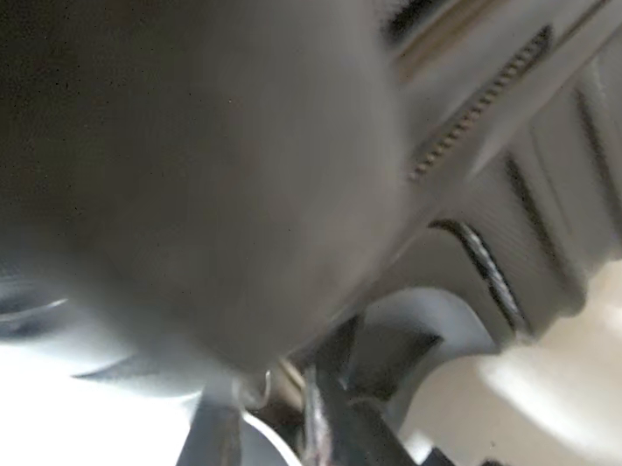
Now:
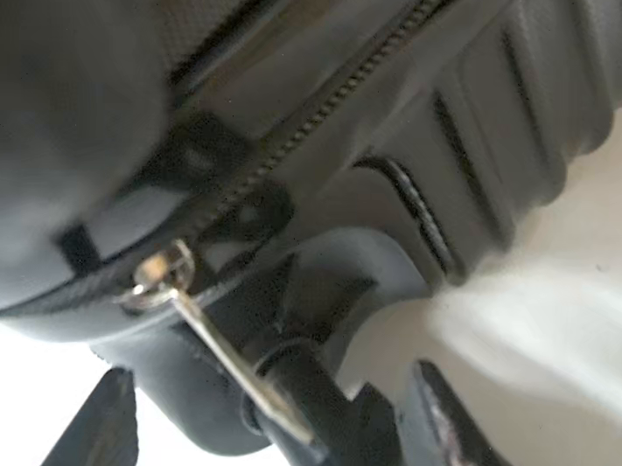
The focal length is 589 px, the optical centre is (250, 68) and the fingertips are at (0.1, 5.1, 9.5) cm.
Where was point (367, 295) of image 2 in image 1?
[432, 351]
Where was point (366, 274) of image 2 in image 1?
[431, 331]
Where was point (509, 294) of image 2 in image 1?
[580, 350]
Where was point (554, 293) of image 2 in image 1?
out of view
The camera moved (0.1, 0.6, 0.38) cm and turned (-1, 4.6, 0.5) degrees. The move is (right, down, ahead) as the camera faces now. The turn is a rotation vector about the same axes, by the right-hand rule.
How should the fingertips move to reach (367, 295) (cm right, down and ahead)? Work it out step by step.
Match in image 1: (432, 351)
Lens distortion: small, but non-square pixels can throw off triangulation
Estimated depth ~ 13.9 cm
Right of the camera ~ 2.8 cm
Down from the camera ~ 5.0 cm
Offset = (right, down, depth) - fingertips = (2.8, 5.0, 13.9) - (0.1, 5.1, 9.5) = (2.7, -0.1, 4.4) cm
Would the fingertips close on that exact spot? no
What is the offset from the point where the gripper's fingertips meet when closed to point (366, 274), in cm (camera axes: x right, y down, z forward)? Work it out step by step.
Match in image 1: (431, 331)
Lens distortion: small, but non-square pixels can throw off triangulation
Estimated depth ~ 13.6 cm
Right of the camera ~ 2.7 cm
Down from the camera ~ 4.5 cm
Offset = (right, down, depth) - fingertips = (2.7, 4.5, 13.6) - (0.1, 5.1, 9.5) = (2.6, -0.6, 4.1) cm
Would the fingertips close on that exact spot? no
